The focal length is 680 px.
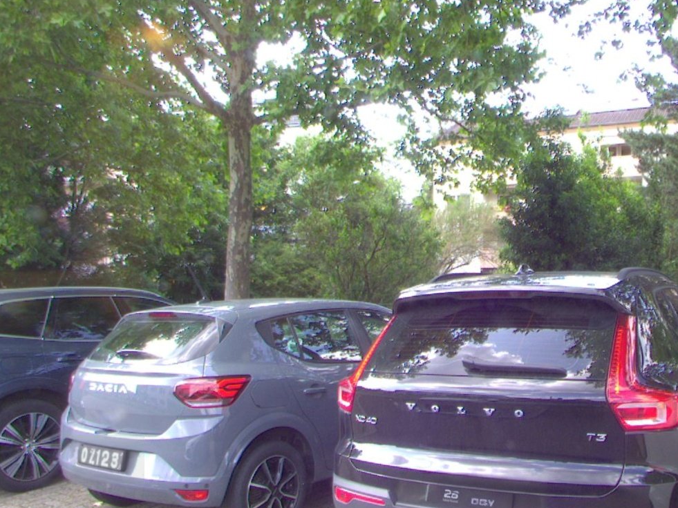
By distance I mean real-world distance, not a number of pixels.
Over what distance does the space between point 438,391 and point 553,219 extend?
1244 centimetres

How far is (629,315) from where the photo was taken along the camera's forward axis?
2831mm

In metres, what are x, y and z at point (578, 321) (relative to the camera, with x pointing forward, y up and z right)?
(2.87, -0.28, 1.06)

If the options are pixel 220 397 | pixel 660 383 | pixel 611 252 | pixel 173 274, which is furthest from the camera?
pixel 173 274

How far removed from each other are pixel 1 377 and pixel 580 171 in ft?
40.3

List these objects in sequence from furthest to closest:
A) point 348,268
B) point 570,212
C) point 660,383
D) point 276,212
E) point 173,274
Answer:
1. point 276,212
2. point 173,274
3. point 348,268
4. point 570,212
5. point 660,383

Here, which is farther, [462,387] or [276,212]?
[276,212]

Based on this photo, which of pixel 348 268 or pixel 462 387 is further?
pixel 348 268

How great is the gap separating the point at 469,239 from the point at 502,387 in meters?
27.4

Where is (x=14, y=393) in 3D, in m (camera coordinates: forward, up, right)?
(6.14, -1.14, -2.66)

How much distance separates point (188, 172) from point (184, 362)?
18.2 m

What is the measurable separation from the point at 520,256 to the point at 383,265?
6.71 metres

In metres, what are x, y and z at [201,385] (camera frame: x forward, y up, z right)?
(4.23, -0.77, -0.81)

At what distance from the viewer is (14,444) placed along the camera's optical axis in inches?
237

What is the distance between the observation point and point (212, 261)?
38.1 metres

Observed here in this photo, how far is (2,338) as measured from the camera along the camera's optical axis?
6108 mm

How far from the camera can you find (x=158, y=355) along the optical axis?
14.7 feet

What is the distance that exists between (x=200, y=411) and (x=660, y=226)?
13089mm

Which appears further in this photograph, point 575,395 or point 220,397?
point 220,397

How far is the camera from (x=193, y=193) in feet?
70.7

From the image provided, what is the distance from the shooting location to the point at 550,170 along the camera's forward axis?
1502 centimetres

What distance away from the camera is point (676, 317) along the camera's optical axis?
3.37 metres

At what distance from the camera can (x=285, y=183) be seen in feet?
125
